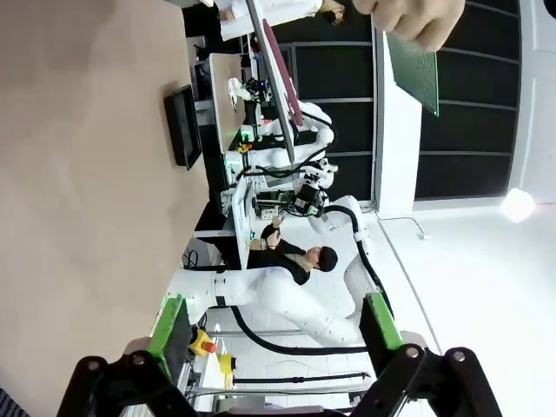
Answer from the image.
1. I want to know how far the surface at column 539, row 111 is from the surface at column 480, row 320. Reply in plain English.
I get 11.9 feet.
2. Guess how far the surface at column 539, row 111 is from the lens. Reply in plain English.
12.2 feet, roughly.
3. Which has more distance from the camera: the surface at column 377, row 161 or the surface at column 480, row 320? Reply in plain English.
The surface at column 377, row 161.
